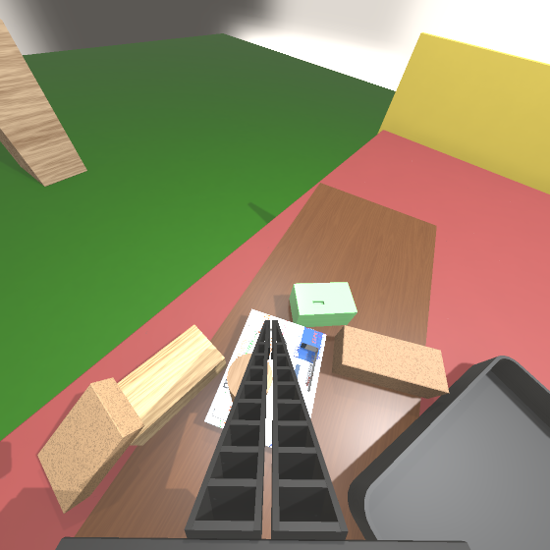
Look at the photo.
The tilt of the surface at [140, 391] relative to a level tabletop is 0°.
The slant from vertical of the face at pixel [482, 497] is 90°.
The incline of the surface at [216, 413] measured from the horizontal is 0°.
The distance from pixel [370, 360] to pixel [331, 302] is 7.7 cm.
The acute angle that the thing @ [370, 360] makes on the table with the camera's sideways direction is 13°.
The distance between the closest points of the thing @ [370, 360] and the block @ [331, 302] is 1.5 cm.
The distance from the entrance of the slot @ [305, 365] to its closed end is 1.5 cm.
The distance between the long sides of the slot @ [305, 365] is 2.1 cm.
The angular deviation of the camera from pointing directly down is 36°.
